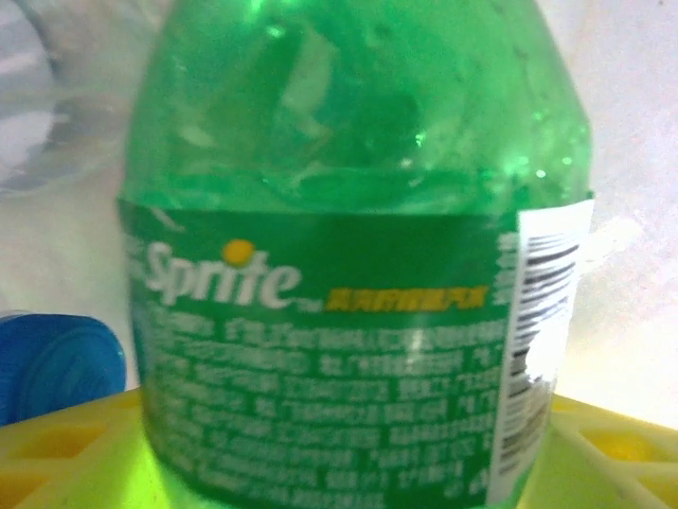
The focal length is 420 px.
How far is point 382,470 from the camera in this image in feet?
0.131

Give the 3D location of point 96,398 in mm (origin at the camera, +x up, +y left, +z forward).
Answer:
(-31, 52, 89)

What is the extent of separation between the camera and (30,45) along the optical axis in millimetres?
89

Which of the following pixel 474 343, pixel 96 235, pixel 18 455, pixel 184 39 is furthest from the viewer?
pixel 96 235

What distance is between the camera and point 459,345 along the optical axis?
0.127ft

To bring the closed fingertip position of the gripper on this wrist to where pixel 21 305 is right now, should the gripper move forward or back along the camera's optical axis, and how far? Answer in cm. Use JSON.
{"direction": "forward", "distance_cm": 2.4}

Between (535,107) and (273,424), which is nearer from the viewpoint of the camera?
(273,424)

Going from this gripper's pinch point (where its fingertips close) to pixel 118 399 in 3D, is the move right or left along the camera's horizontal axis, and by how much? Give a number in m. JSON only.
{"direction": "left", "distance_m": 0.045}

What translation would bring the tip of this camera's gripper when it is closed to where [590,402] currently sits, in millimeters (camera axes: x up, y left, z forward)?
(-3, -62, 9)

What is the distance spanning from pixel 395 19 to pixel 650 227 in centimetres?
6.6

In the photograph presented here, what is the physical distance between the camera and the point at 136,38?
85 mm

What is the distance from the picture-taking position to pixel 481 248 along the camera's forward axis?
1.47 inches

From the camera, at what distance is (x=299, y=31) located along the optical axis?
3.05 inches

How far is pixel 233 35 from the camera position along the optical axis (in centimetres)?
8.0

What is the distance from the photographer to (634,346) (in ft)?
0.312

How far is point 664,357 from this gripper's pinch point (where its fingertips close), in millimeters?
75

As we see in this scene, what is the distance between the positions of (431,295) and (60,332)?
81 millimetres

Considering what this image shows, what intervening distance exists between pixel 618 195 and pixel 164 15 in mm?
98

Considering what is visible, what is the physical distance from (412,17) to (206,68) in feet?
0.135

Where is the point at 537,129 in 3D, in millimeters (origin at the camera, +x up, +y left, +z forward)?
(24, -39, 81)

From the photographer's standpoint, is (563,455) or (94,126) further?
(94,126)

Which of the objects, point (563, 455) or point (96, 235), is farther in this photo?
point (96, 235)

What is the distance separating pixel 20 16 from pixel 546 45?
10.6cm

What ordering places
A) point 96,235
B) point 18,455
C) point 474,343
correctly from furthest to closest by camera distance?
point 96,235
point 18,455
point 474,343

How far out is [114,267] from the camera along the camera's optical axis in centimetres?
10.8

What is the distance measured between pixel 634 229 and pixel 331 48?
7.1cm

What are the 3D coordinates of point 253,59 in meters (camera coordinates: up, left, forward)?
(0.038, 0.016, 0.080)
